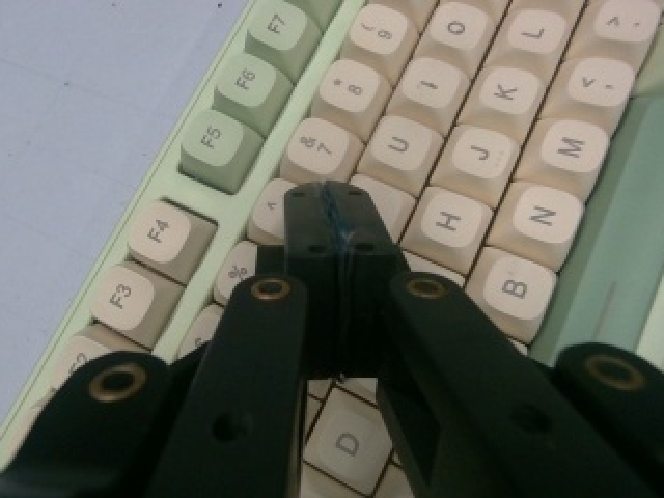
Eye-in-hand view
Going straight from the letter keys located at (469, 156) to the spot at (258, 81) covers 5.9 centimeters.
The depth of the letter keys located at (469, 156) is 11.4 centimeters.
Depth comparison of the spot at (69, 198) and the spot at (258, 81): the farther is the spot at (69, 198).
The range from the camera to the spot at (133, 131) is 17.0 centimeters.
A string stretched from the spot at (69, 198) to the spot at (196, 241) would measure 8.5 centimeters.
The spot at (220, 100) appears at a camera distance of 12.0 centimeters.
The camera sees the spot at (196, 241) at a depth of 11.5 centimeters.
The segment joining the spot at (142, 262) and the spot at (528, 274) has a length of 9.3 centimeters.
